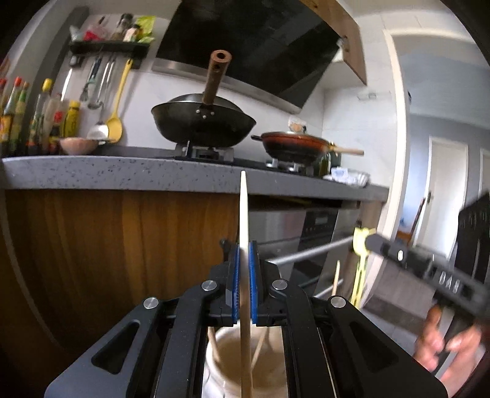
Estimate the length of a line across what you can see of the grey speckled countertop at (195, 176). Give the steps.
Actual size ≈ 4.6 cm
Edges: (195, 192), (196, 161)
Size in pixels = √((196 − 195)² + (192 − 161)²) = 31 px
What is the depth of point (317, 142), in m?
0.706
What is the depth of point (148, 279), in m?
0.287
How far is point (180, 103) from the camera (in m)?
0.427
